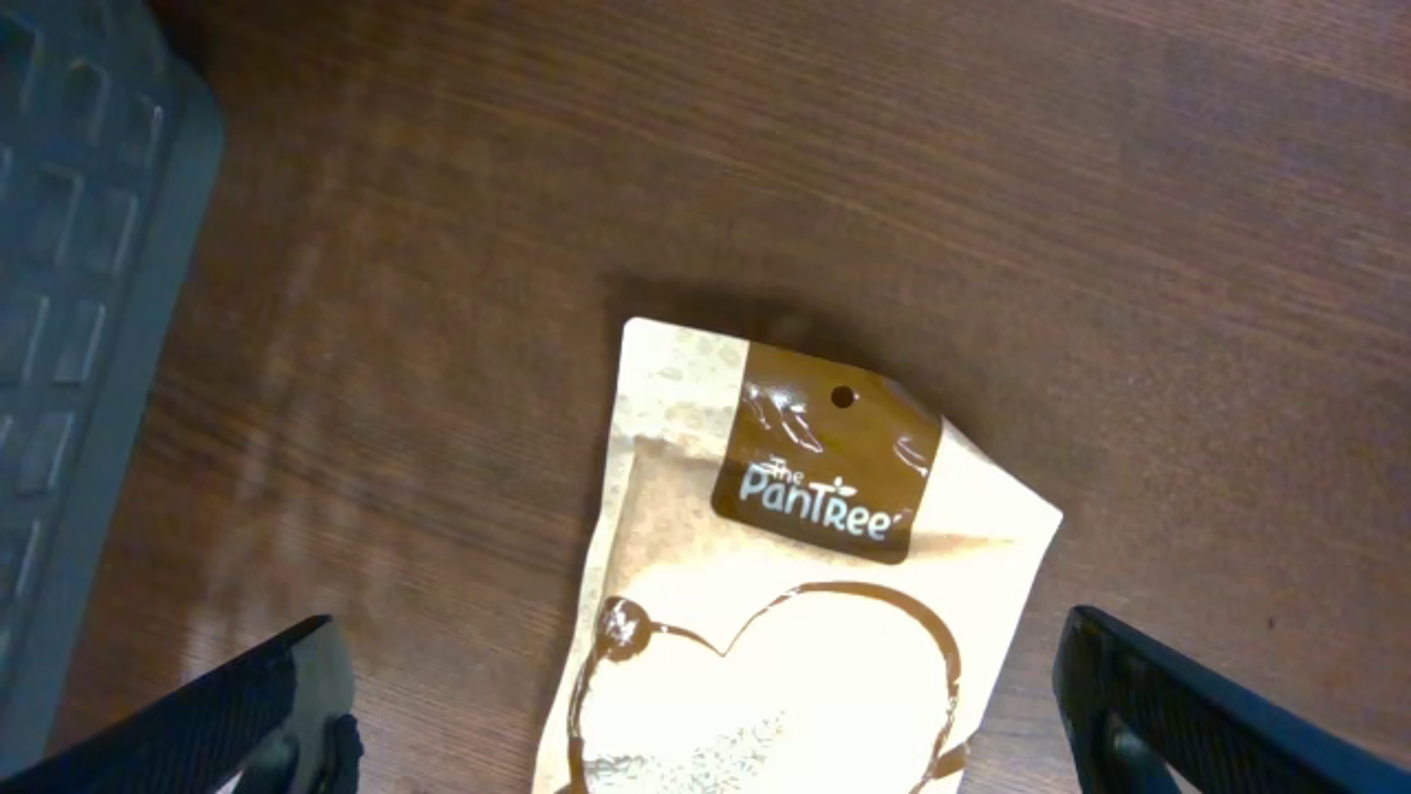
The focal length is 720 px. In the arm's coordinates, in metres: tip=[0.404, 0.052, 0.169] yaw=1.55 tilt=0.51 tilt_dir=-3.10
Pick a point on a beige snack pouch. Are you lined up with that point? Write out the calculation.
Beige snack pouch: at (816, 552)
Going straight down, the gripper lands at: (720, 517)
Error right in the image ≈ 0.033 m
Error up in the image ≈ -0.011 m
Image right, in the arm's axes = (cos(yaw), sin(yaw)) = (cos(1.55), sin(1.55)) = (0.021, 1.000)
Image up, in the arm's axes = (-sin(yaw), cos(yaw)) = (-1.000, 0.021)
Move = error right · image right + error up · image up = 0.033 · (0.021, 1.000) + (-0.011) · (-1.000, 0.021) = (0.012, 0.033) m
Target = tip + move = (0.404, 0.052) + (0.012, 0.033) = (0.416, 0.085) m
Distance to move = √(0.012² + 0.033²) = 0.035 m
Lined up (within 0.02 m)? 0.035 ≥ 0.02, so no
